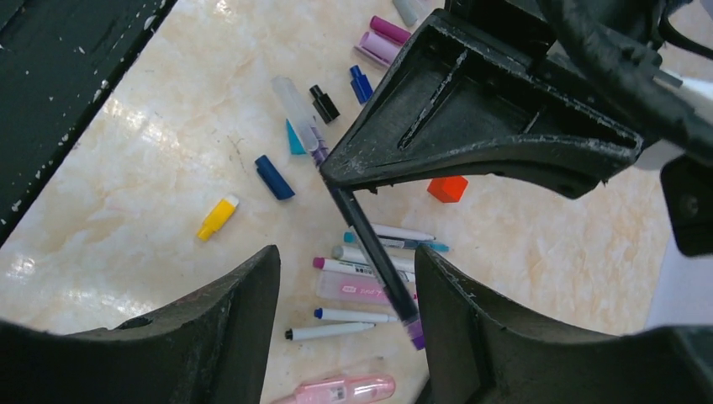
is the gripper right of the yellow cap at (224,209)
yep
How far in front of the tool tip does the blue cap at (278,185) sit along the gripper's pointing direction, ignoring sideways offset in cm? Roughly is fine.
13cm
Robot, how far forward along the gripper's pointing direction is the yellow cap at (224,209) from your fingertips in cm? Roughly is fine.
10cm
Which way should the end effector shift to line up with the pink highlighter at (379,383), left or right?
right
